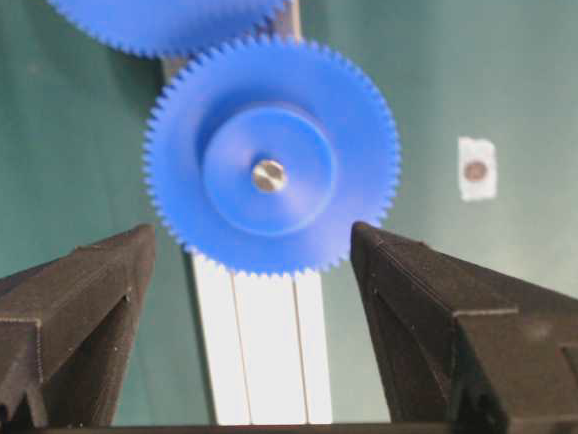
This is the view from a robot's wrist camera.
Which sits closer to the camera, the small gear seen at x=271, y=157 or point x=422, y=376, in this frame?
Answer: Point x=422, y=376.
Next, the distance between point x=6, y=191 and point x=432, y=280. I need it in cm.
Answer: 29.3 cm.
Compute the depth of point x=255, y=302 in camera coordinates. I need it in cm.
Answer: 34.5 cm.
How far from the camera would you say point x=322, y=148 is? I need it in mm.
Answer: 215 mm.
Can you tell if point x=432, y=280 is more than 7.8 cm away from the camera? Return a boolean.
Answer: True
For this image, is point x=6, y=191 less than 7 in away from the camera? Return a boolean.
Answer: False
